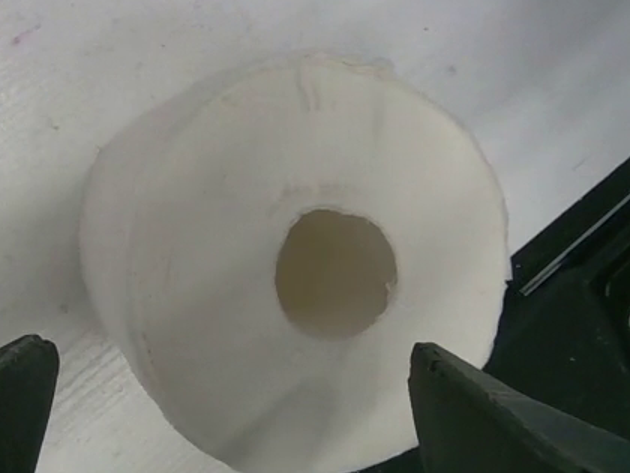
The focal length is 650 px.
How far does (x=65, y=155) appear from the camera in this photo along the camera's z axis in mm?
229

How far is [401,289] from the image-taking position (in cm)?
17.6

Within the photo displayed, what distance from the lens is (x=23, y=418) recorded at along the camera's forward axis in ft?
0.401

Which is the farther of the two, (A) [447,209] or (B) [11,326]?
(B) [11,326]

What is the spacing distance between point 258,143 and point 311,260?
0.036 metres

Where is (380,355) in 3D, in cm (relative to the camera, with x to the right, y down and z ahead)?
(1.7, 3.2, 17.5)

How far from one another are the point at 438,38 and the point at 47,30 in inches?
6.43

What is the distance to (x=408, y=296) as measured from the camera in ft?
0.582

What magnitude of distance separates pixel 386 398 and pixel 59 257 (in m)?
0.131

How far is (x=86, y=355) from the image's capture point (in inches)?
9.40

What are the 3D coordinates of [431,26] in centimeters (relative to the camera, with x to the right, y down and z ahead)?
(4.9, -9.0, 29.2)

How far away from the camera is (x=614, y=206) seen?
35.5 cm

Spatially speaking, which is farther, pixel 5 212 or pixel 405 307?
pixel 5 212

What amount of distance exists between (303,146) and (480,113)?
0.562 feet

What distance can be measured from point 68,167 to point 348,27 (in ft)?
0.416

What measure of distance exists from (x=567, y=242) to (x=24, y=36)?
27.0 cm

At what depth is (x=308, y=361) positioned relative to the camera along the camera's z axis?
0.165m

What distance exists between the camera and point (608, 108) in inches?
13.50

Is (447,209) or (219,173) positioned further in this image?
(447,209)

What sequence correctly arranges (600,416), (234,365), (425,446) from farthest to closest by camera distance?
(600,416)
(234,365)
(425,446)

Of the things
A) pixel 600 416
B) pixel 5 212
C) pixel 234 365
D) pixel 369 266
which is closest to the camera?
pixel 234 365

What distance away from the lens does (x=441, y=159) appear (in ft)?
0.583

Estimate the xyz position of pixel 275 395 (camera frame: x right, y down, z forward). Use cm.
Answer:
(-1.0, 4.0, 16.1)
